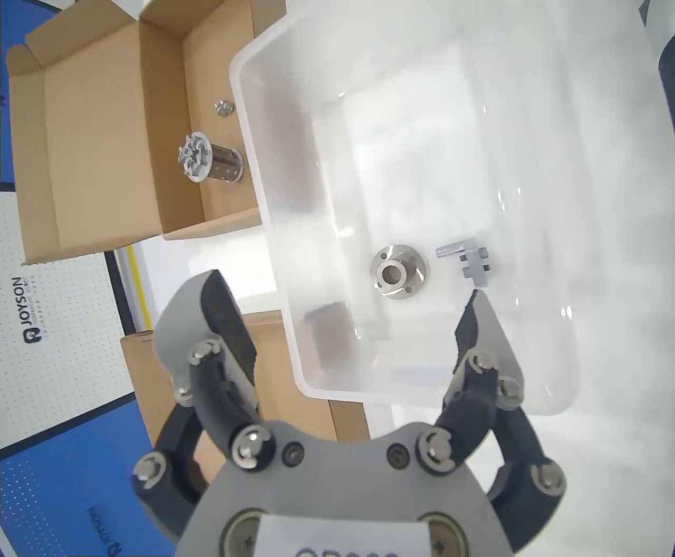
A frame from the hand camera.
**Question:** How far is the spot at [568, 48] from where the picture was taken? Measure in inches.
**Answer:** 6.5

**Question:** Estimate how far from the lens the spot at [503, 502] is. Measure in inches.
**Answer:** 2.4

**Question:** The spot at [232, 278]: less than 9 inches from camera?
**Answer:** no

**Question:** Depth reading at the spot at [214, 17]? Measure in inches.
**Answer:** 12.3

